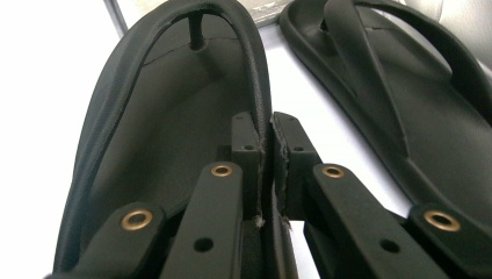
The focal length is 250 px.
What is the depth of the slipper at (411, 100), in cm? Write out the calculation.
Real size ≈ 10.7 cm
Endpoints: (366, 137), (469, 55)
Size in the image = √((469 − 366)² + (137 − 55)²) = 132 px
Distance from the camera = focal length × real size / size in the image = 250 × 10.7 / 132 = 20.3 cm
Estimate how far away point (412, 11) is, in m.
0.213
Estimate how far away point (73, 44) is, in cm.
27.5
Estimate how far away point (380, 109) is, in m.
0.185
